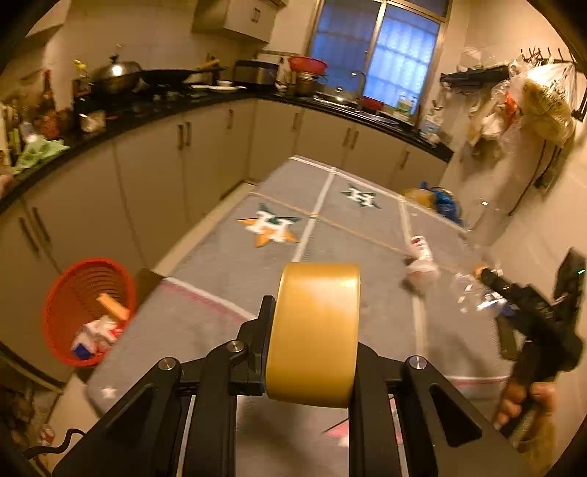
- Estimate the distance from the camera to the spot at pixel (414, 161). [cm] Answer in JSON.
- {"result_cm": 131.0}
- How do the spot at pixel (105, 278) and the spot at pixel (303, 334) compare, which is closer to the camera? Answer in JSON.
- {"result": "spot at pixel (303, 334)"}
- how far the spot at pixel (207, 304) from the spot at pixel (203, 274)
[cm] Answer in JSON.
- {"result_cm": 4.5}
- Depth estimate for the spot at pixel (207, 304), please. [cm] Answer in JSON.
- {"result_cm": 24.2}
